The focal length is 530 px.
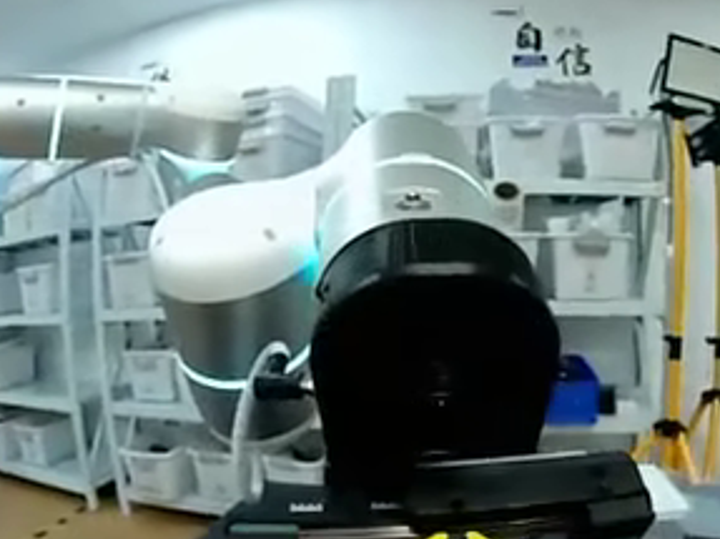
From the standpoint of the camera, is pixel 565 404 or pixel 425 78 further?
pixel 425 78

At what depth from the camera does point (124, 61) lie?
287.5cm

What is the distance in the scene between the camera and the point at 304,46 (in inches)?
100.01

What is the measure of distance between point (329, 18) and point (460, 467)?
2725 millimetres

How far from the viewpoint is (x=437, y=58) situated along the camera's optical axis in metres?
2.354

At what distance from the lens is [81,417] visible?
2295 millimetres

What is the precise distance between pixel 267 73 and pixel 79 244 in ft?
4.300

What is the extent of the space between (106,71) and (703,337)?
11.854 feet

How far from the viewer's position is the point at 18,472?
248.0cm

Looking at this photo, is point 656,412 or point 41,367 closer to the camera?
point 656,412

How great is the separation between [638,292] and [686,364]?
41.8 cm

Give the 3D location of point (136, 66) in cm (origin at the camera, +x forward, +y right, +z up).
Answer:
(284.3, -137.8, 124.6)

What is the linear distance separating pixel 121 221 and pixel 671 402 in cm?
230.6

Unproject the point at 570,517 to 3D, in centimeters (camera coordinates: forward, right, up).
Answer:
(13.8, 6.2, -7.5)

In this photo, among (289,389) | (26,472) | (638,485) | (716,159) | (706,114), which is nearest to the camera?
(638,485)

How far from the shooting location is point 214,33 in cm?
269.5

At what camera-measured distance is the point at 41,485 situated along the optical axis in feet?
8.276

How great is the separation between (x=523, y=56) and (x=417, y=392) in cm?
245.7

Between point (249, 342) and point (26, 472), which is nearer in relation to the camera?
point (249, 342)

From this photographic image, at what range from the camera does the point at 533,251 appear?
1.656 meters

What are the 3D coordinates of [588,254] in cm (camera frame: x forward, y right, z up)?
(164.6, 75.0, 6.5)

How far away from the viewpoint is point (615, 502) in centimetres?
13.2

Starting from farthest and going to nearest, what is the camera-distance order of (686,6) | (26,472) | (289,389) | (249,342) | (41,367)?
(41,367) → (26,472) → (686,6) → (249,342) → (289,389)
